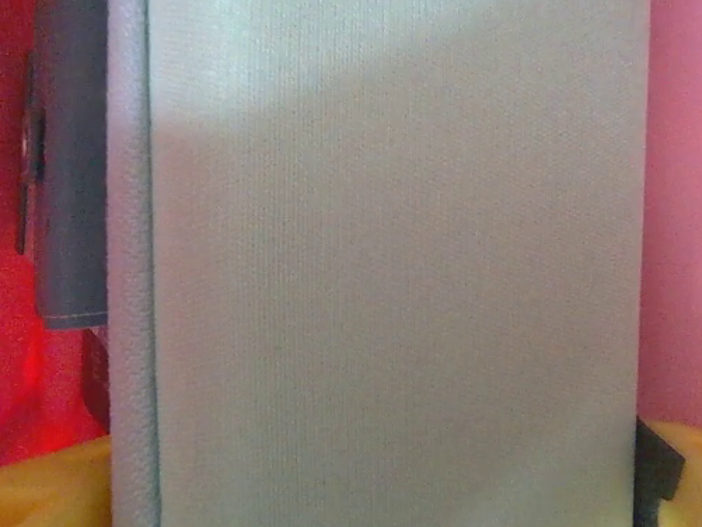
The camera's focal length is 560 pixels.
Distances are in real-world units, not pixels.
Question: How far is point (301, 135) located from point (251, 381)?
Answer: 2.9 centimeters.

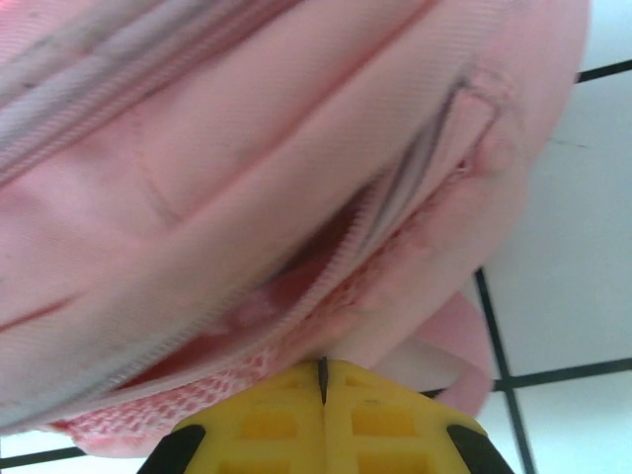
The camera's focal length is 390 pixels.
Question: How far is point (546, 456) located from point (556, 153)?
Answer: 10.2 centimeters.

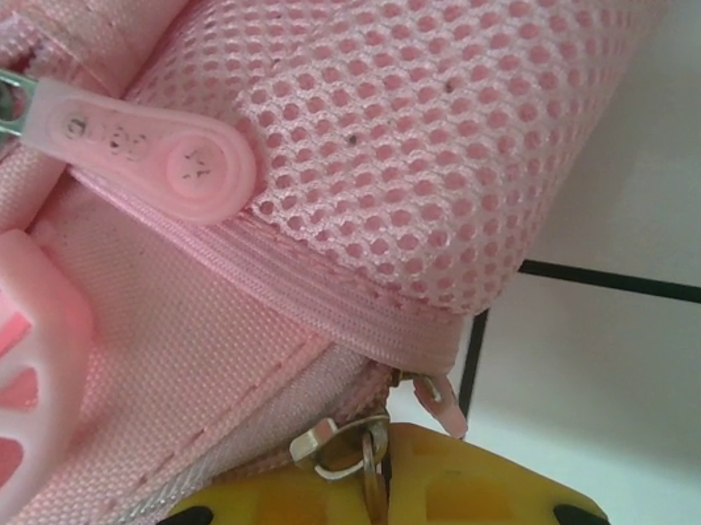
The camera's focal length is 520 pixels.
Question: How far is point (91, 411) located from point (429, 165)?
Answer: 5.2 centimeters.

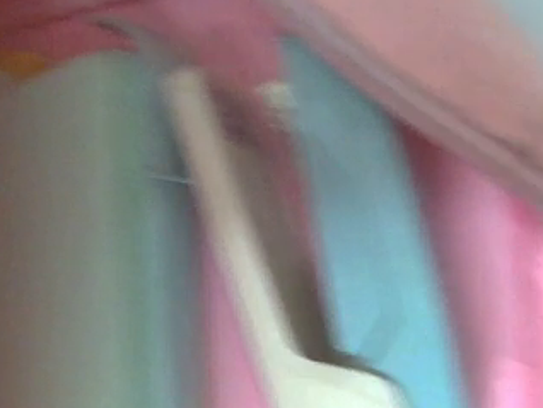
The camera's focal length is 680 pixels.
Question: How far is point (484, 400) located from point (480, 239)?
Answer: 4.8 centimeters.

